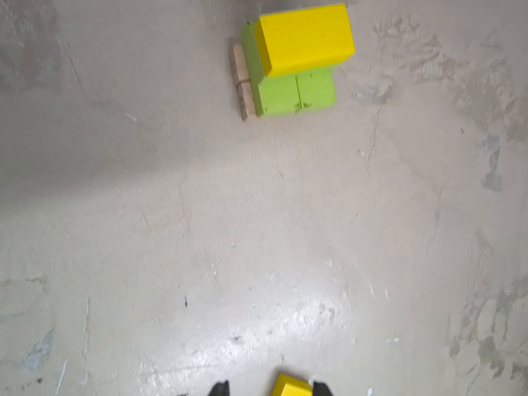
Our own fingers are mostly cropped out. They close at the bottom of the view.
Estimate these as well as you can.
1. What move in the plane perpendicular to the gripper's axis makes the tool tip face the yellow bar near (305, 39) head-on? Reply in plain English.
The offset is 0.9in right and 3.5in up.
2. After a 3in push forward along its pointing axis, is the end effector still shy of the yellow bar near (305, 39)?
yes
